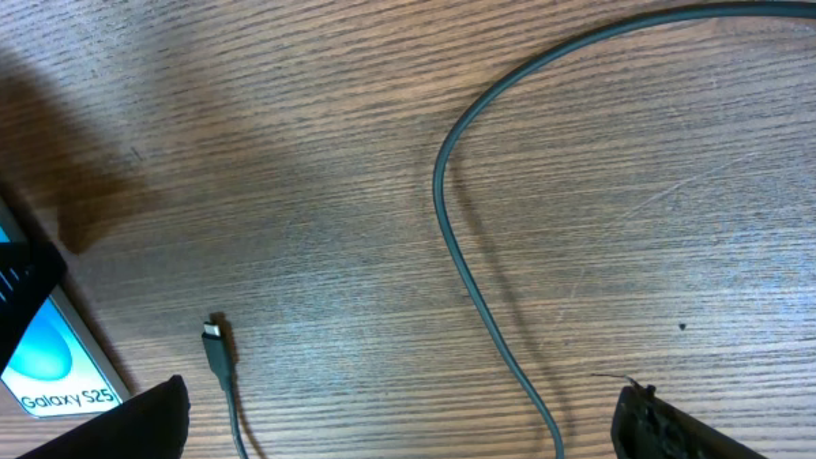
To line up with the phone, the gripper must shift left.
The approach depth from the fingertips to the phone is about 11.0 centimetres.
